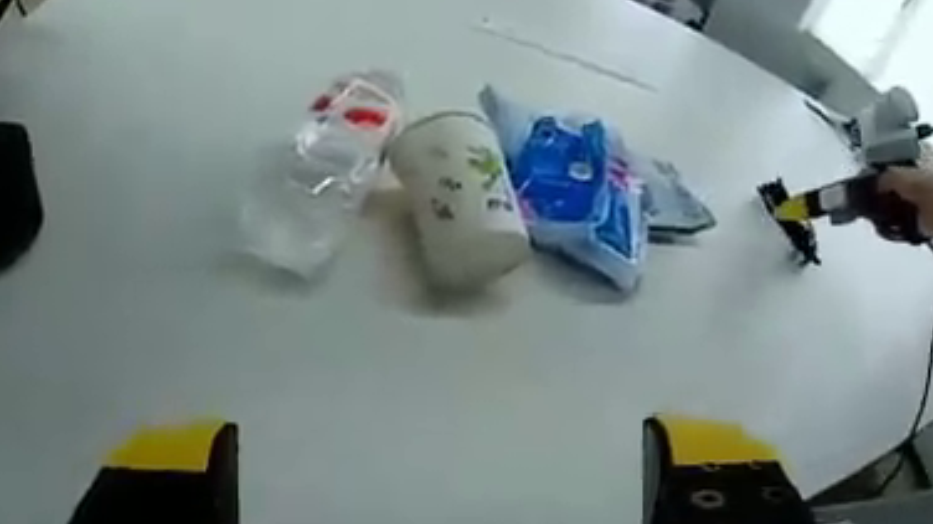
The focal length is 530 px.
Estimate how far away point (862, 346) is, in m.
0.410
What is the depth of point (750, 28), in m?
2.756
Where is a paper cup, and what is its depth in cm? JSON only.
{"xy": [460, 194], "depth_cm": 26.9}
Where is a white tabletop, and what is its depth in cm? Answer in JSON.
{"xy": [127, 80], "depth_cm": 31.7}
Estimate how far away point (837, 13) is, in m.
2.178
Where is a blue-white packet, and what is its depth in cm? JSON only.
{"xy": [581, 192], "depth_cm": 35.9}
